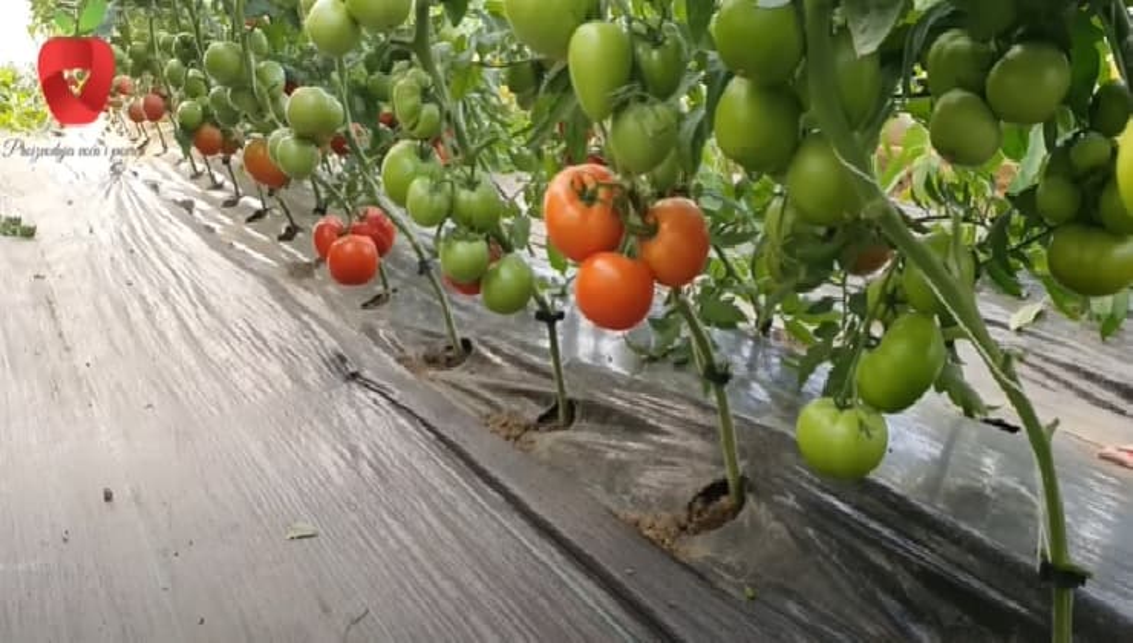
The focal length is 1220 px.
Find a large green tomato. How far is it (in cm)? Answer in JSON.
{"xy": [599, 66], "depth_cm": 74.7}
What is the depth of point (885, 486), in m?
1.079
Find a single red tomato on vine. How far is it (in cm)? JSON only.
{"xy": [582, 212], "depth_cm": 87.3}
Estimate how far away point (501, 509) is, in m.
1.171
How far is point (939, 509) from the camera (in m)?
1.045
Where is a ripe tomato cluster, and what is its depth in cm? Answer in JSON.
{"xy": [605, 235], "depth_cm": 87.6}
